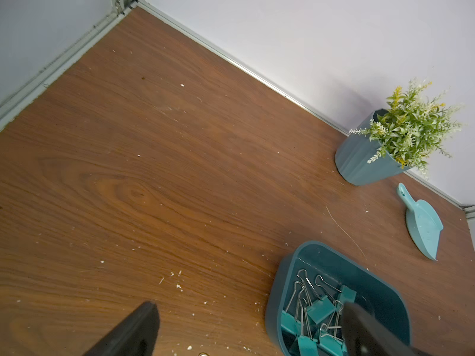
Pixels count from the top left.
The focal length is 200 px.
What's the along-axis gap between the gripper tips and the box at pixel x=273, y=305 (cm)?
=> Roughly 12.6 centimetres.
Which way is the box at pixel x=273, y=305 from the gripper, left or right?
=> Going by the photo, right.
